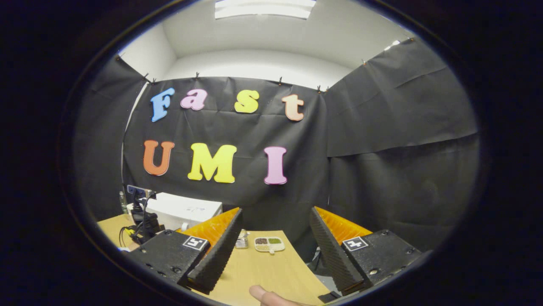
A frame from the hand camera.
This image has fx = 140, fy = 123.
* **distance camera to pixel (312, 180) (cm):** 97.5
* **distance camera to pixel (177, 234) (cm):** 6.7
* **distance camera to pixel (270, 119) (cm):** 103.9
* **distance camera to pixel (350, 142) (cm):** 78.9
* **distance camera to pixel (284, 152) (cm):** 99.8
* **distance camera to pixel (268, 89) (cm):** 109.1
